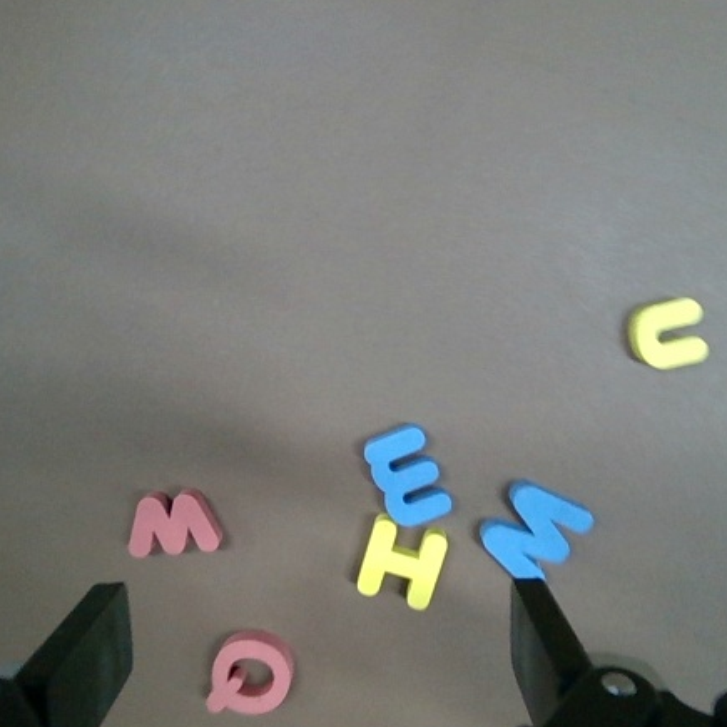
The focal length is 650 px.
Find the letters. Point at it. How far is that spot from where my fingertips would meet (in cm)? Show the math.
Where the fingertips would meet: at (322, 589), depth ≈ 16.4 cm
Letters: at (403, 518), depth ≈ 24.9 cm
Forward = object depth − fingertip depth = 24.9 − 16.4 = 8.5 cm
Right of the fingertips ≈ 2.6 cm
Down from the fingertips ≈ 0.4 cm
Total distance = √(forward² + right² + down²) = √(8.5² + 2.6² + 0.4²) = 8.9 cm
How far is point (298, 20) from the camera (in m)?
0.234
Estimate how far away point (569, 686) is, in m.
0.111
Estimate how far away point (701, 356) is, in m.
0.238
